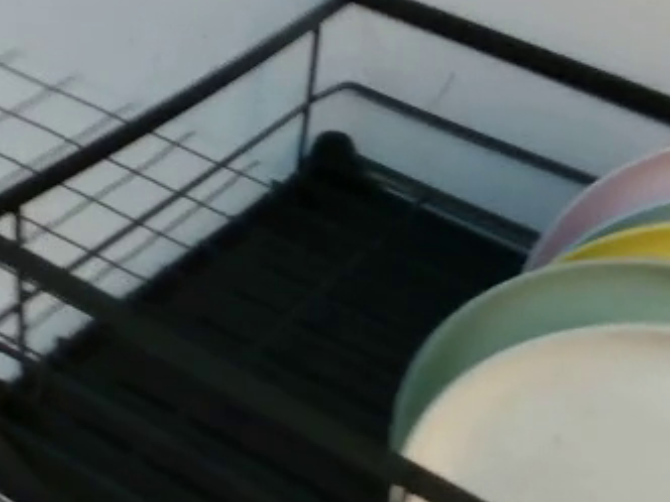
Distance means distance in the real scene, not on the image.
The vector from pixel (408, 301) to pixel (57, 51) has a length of 25.5 centimetres.
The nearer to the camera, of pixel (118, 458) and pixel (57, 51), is pixel (118, 458).
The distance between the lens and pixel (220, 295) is 56.3 centimetres.
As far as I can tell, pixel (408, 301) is 57.8 centimetres from the camera.
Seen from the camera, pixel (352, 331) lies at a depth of 55.5 centimetres.
